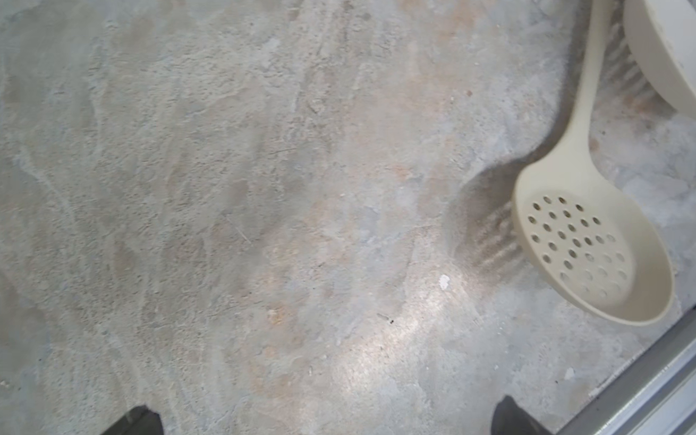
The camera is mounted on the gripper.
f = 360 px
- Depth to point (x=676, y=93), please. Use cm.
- Roughly 22.3 centimetres from the viewpoint.
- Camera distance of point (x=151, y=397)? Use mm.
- It's about 208 millimetres away.
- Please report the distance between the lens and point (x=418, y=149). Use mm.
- 238 millimetres, roughly.
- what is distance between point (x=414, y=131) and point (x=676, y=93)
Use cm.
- About 15.4 centimetres.
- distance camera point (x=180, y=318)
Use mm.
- Maybe 211 millimetres.
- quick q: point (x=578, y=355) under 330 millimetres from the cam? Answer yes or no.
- Yes
